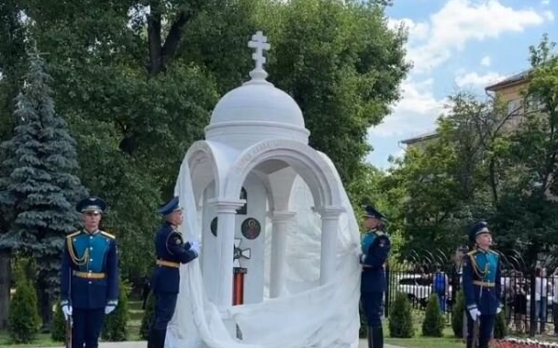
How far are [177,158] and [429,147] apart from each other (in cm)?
2192

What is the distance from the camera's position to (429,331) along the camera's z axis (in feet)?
61.0

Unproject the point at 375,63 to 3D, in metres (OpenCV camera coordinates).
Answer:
(3.31, -3.76, 28.94)

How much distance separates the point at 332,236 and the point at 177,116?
33.6 ft

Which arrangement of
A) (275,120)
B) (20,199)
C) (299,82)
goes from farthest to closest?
(299,82)
(20,199)
(275,120)

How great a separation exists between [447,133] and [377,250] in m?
28.9

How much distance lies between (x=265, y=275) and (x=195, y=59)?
12165 mm

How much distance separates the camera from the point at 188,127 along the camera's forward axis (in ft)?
67.5

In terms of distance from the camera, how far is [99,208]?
337 inches

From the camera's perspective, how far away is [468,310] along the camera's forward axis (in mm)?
10630

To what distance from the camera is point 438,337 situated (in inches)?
724

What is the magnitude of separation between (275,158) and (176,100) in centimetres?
982

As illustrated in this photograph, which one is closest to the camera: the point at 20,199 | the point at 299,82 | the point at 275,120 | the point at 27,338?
the point at 275,120

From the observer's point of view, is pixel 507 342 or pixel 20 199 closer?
pixel 507 342

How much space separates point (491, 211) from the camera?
117 feet

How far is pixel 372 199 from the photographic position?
35.2 m

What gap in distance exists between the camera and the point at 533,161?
1405 inches

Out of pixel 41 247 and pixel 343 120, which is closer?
pixel 41 247

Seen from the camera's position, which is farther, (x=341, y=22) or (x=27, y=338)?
(x=341, y=22)

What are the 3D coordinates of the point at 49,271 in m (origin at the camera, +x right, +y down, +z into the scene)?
(-5.16, 2.19, 18.94)

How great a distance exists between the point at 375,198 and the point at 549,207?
8.04 m

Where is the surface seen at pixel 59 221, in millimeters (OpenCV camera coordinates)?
(-4987, 1082, 19131)

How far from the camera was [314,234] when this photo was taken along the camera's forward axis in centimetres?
1238
